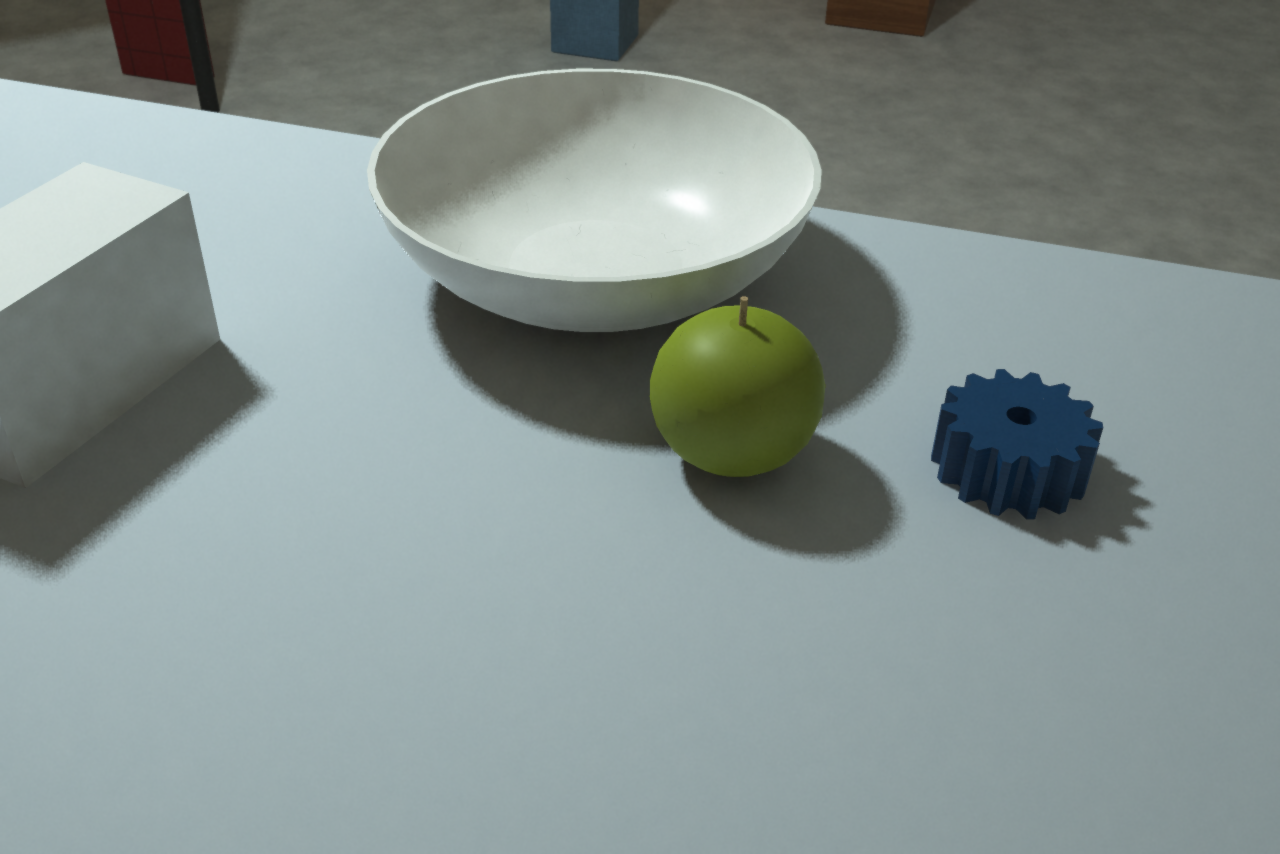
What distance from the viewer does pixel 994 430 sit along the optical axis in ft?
1.49

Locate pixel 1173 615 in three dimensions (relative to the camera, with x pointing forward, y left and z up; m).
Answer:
(0.419, -0.167, -0.059)

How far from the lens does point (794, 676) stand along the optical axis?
0.40 m

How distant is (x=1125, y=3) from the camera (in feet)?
8.23

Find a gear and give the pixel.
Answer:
[1016,443]

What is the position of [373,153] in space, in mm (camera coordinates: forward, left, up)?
(542, 108, 111)

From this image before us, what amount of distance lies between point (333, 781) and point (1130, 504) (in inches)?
10.99

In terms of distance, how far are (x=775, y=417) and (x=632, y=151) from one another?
22.4cm

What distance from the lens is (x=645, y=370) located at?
20.33 inches

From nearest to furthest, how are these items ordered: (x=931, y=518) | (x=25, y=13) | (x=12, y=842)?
(x=12, y=842), (x=931, y=518), (x=25, y=13)

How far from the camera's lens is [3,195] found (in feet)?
2.02

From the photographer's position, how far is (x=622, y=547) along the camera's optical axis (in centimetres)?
43.9

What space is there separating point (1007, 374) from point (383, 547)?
227mm

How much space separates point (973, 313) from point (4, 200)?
437 millimetres

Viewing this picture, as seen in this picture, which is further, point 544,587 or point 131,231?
point 131,231

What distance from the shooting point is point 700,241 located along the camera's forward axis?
1.913 feet

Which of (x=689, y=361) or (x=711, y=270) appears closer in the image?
(x=689, y=361)

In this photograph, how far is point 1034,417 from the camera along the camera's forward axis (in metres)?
0.46
